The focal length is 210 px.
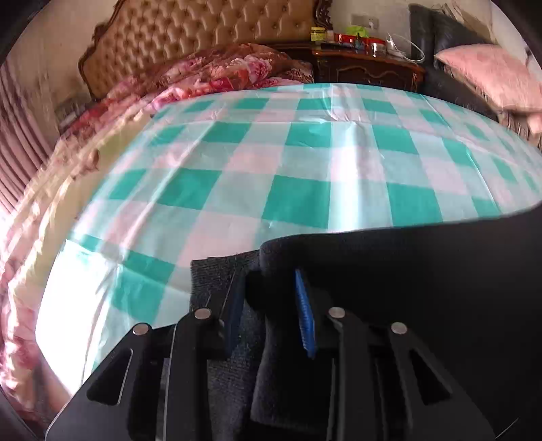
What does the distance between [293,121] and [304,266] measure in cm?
19.7

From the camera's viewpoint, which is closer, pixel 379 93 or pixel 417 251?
pixel 417 251

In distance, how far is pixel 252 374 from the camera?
0.089m

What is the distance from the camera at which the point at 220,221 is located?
6.29 inches

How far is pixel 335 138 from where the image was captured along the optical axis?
210 mm

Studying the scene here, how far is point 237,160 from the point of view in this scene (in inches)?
8.09

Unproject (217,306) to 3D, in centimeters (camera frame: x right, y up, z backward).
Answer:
(-2.2, -3.4, -7.8)

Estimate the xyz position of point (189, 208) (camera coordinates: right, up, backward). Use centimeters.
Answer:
(-7.1, 1.2, -17.3)

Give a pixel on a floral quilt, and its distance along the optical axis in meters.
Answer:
[216, 71], 0.583 meters

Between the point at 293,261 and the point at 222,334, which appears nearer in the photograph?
the point at 222,334

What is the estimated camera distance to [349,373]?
4.5cm

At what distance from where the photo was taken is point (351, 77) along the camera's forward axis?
741 mm

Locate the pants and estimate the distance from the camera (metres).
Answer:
[406,265], 0.112 metres

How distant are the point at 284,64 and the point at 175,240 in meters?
0.943

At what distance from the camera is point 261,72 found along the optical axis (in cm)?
64.6

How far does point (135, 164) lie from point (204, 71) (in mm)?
666

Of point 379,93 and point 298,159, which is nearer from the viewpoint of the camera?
point 298,159

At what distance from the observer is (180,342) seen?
5.6 centimetres

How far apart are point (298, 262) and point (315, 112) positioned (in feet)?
0.747
